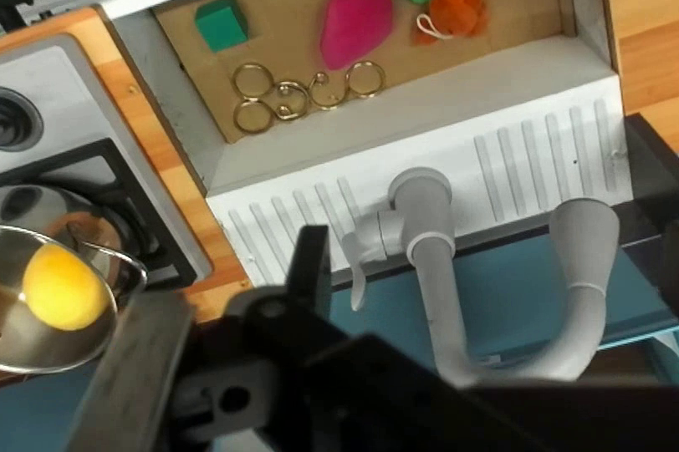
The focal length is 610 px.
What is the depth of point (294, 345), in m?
0.10
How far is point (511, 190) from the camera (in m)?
0.48
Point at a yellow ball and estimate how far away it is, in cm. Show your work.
Pixel: (65, 289)
Opposite edges: (27, 264), (97, 318)
Apparent span = sqrt((97 - 27)^2 + (318 - 264)^2) = 88 px
Actual span ≈ 5.6 cm
Depth = focal length * actual span / apparent span = 610 * 5.6 / 88 = 38.8 cm
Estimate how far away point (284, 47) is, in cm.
52.6
